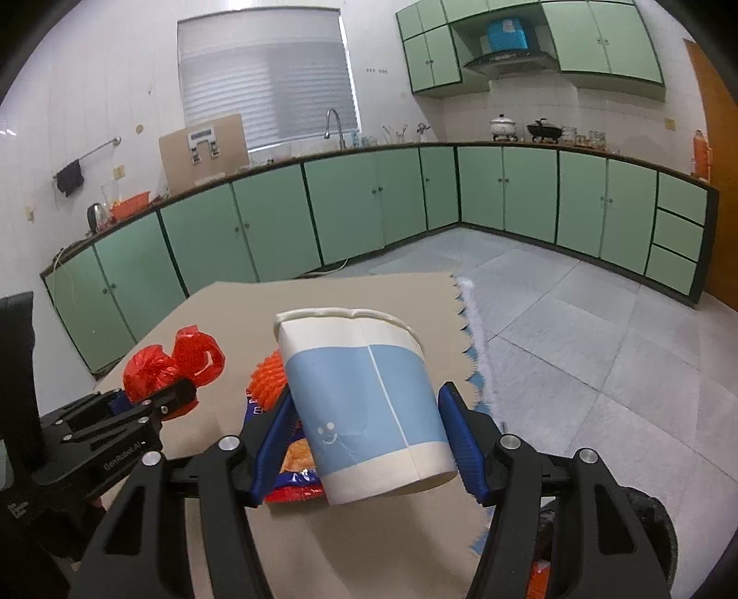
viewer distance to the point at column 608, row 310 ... 105.7 centimetres
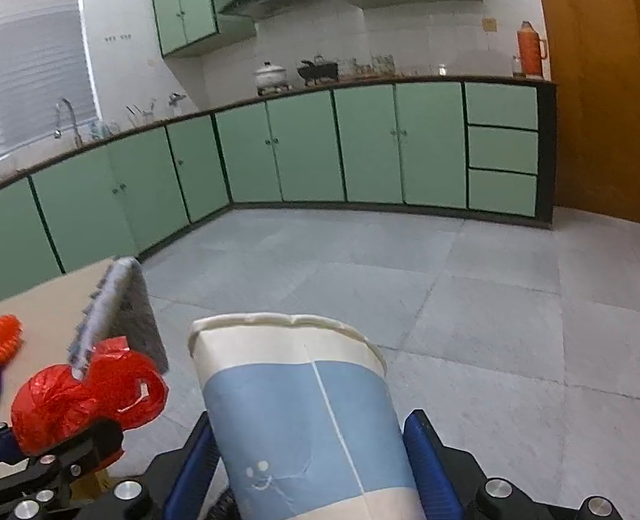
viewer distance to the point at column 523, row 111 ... 153.0 centimetres
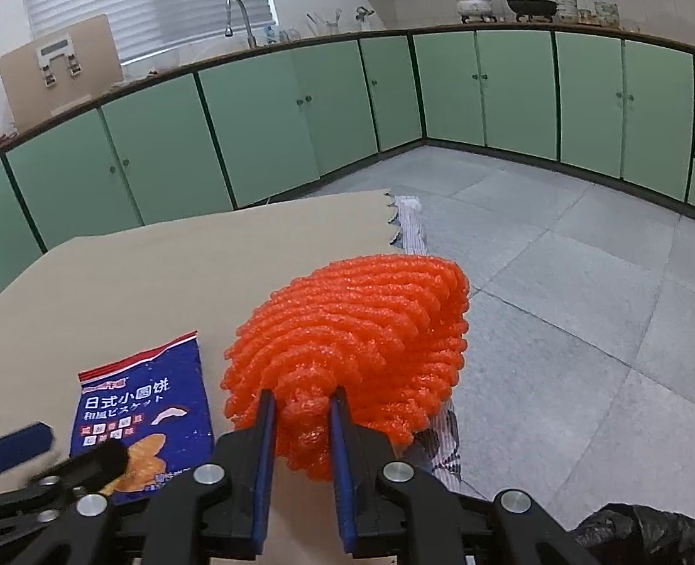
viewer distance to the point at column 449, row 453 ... 15.1 centimetres
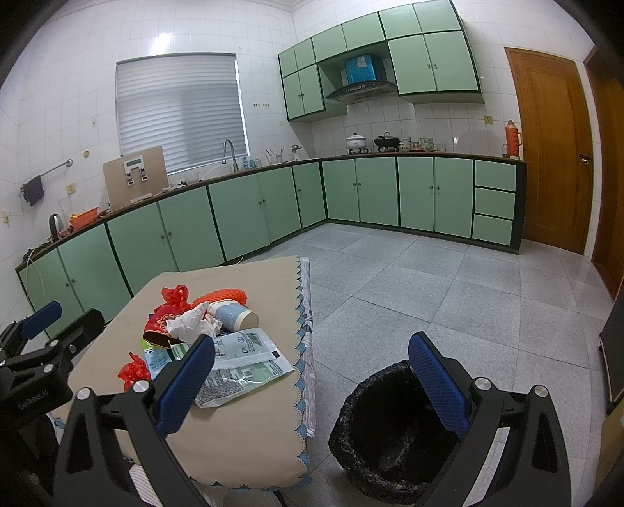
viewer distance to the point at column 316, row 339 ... 110.2 centimetres
